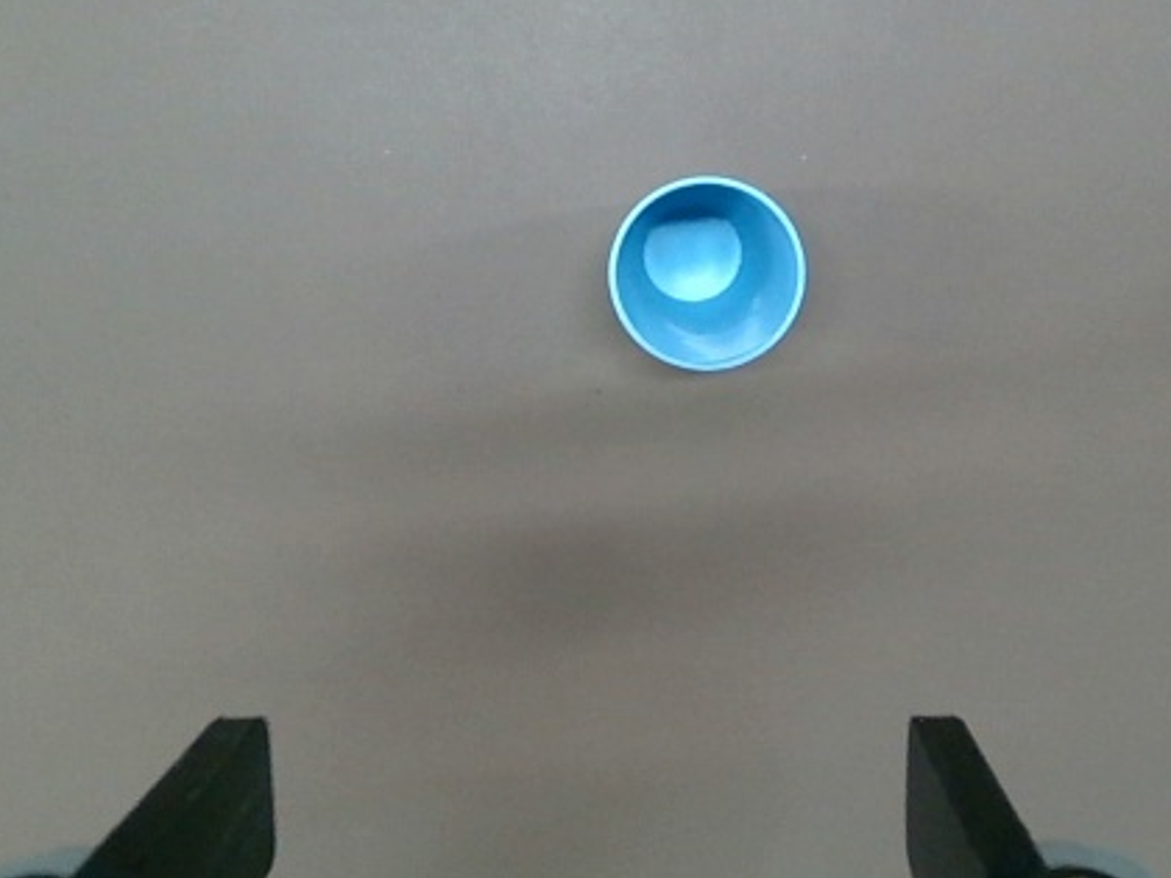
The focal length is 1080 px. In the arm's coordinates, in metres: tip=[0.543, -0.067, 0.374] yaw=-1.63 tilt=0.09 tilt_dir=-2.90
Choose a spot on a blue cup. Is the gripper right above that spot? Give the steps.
Blue cup: pixel (703, 263)
Going straight down, the gripper lands at: (618, 323)
Error right in the image ≈ 0.042 m
Error up in the image ≈ 0.030 m
Image right, in the arm's axes = (cos(yaw), sin(yaw)) = (cos(-1.63), sin(-1.63)) = (-0.059, -0.998)
Image up, in the arm's axes = (-sin(yaw), cos(yaw)) = (0.998, -0.059)
Move = error right × image right + error up × image up = 0.042 × (-0.059, -0.998) + 0.030 × (0.998, -0.059) = (0.027, -0.044) m
Goal = tip + move = (0.543, -0.067) + (0.027, -0.044) = (0.570, -0.111) m
Length of the move = √(0.027² + (-0.044)²) = 0.052 m
Lined up (within 0.02 m)? 0.052 ≥ 0.02, so no
